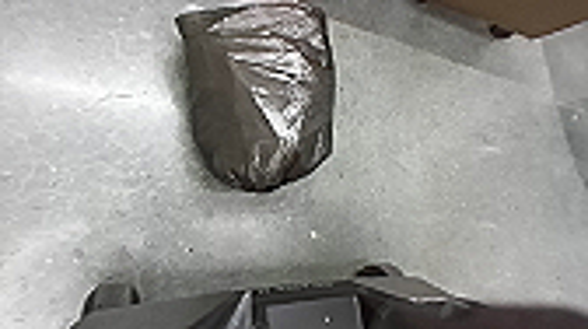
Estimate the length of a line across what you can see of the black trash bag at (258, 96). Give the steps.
True size ≈ 26.9 cm
Endpoints: (193, 107), (335, 85)
Apparent size = √((335 - 193)² + (107 - 85)²) = 144 px
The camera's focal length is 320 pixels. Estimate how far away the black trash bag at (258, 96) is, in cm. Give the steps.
Depth = focal length × true size / apparent size = 320 × 26.9 / 144 = 59.8 cm
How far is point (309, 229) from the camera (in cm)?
80.0
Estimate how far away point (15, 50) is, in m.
0.57
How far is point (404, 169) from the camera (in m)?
0.97
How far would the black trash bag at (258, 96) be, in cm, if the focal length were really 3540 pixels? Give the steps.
Depth = focal length × true size / apparent size = 3540 × 26.9 / 144 = 661.3 cm
